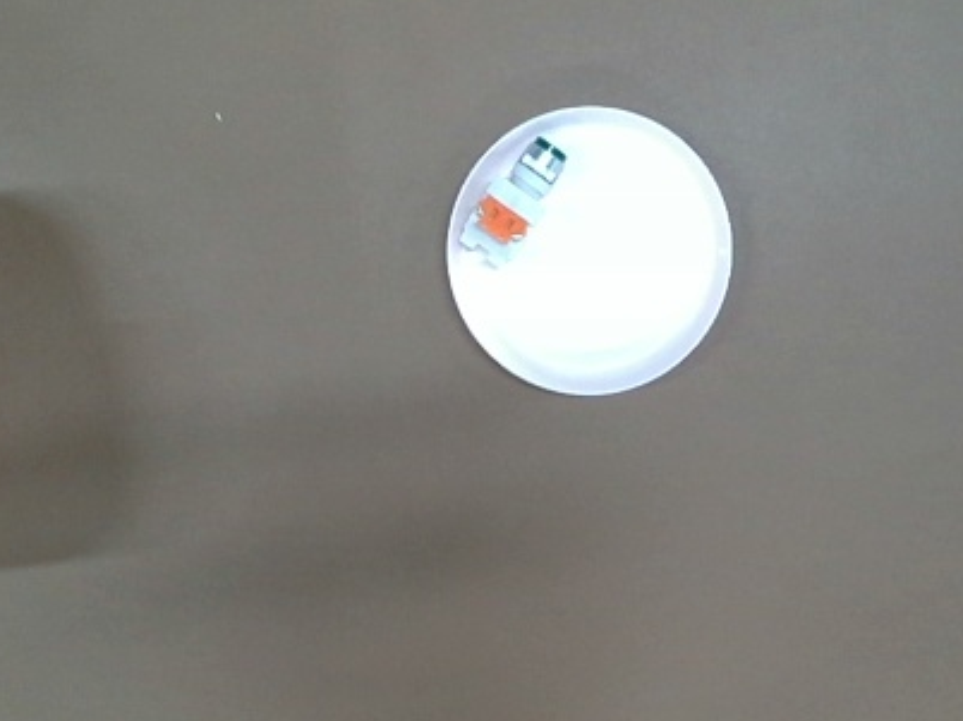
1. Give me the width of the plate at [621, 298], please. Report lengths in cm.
18.5 cm
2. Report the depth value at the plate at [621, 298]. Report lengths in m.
0.614 m
